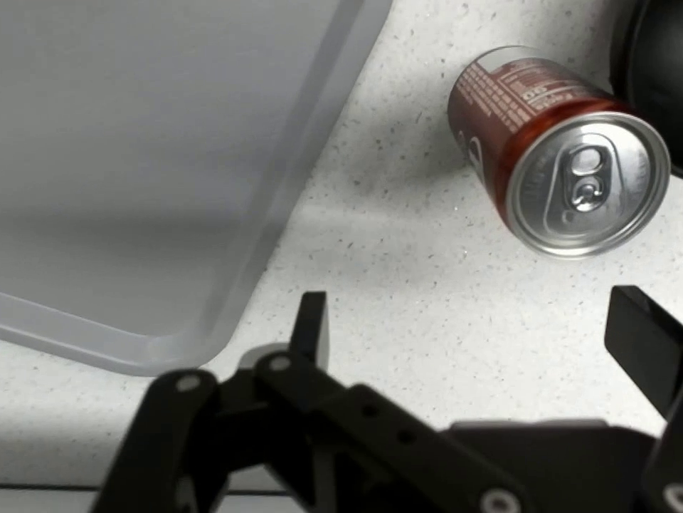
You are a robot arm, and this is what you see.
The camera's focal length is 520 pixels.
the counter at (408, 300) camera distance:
32.1 centimeters.
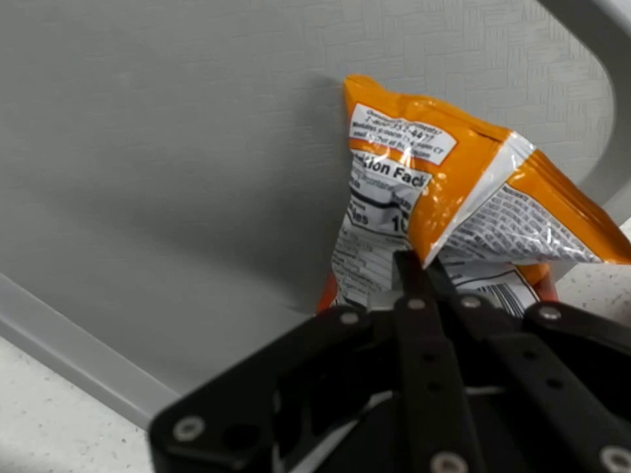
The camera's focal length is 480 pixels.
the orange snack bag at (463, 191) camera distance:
15.4 centimeters.
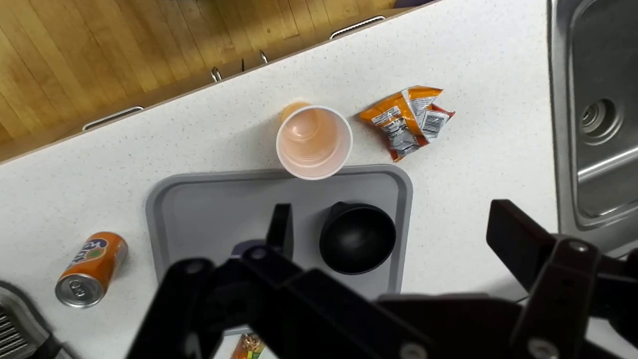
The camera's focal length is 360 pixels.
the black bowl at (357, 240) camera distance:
60.7 centimeters.
